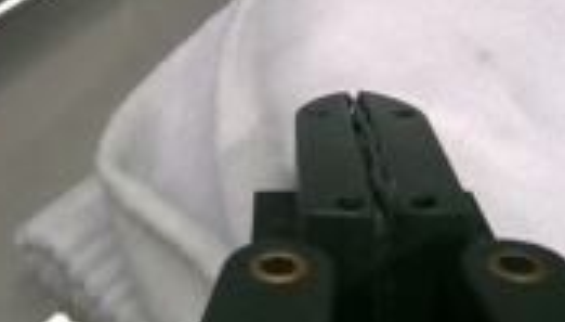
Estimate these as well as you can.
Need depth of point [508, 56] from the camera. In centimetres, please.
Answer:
12.4 cm.
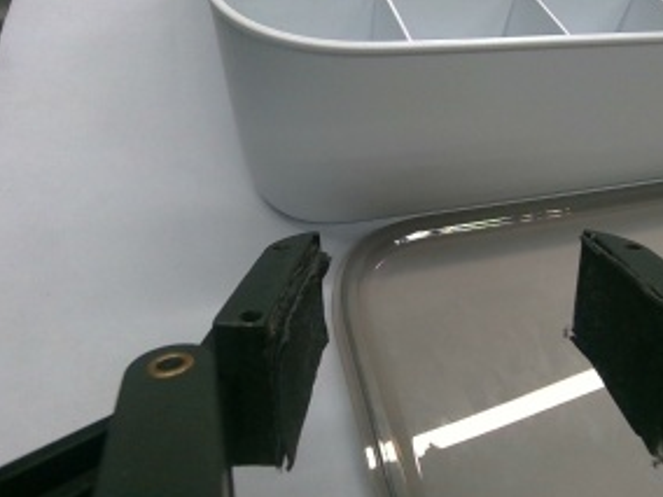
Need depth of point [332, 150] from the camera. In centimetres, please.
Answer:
15.5 cm.
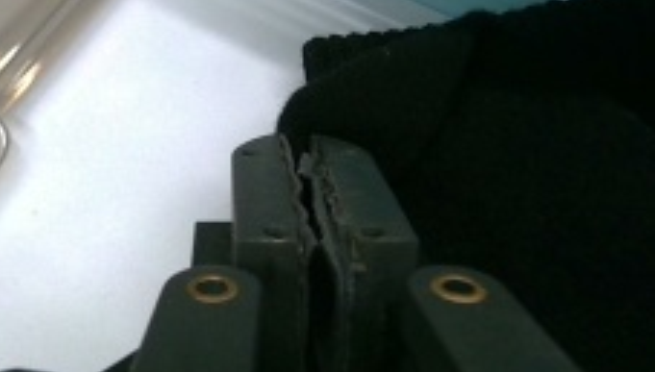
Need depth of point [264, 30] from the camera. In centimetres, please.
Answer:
13.5 cm.
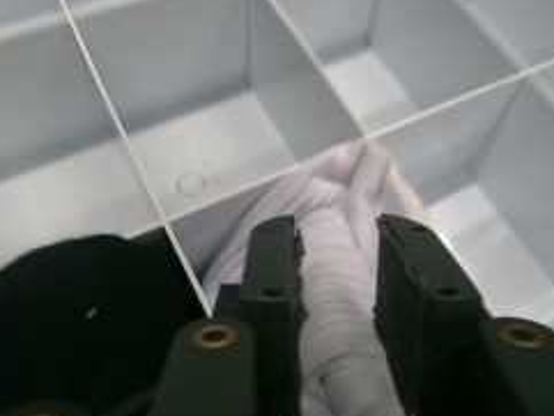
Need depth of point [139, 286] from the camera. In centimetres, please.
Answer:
10.9 cm.
